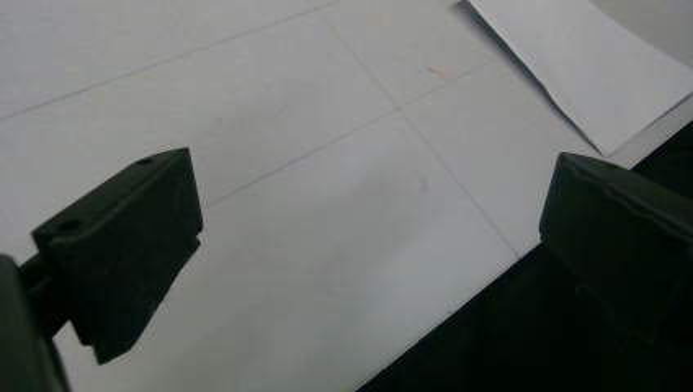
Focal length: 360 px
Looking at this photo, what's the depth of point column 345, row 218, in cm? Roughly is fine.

18

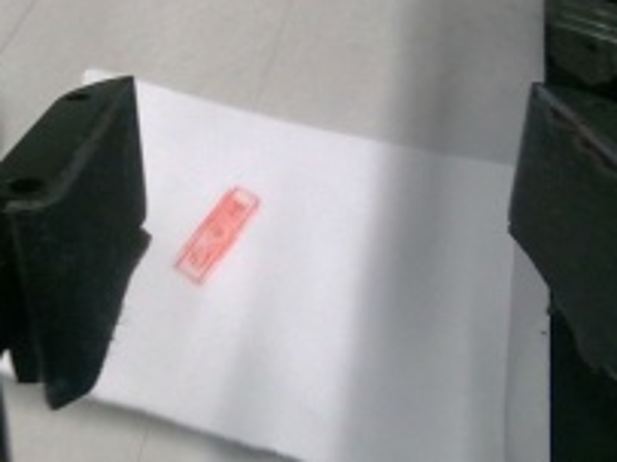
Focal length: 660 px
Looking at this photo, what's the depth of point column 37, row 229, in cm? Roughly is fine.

8

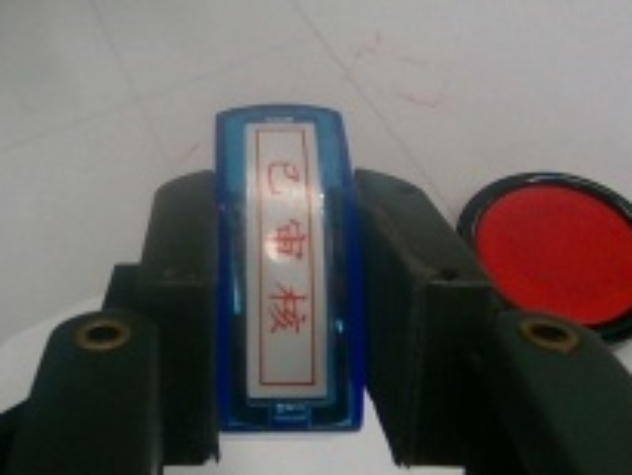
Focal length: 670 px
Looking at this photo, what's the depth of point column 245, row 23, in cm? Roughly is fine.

33

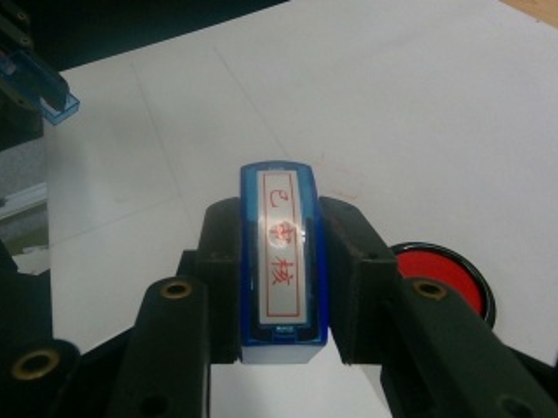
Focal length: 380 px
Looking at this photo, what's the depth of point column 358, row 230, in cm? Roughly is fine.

9

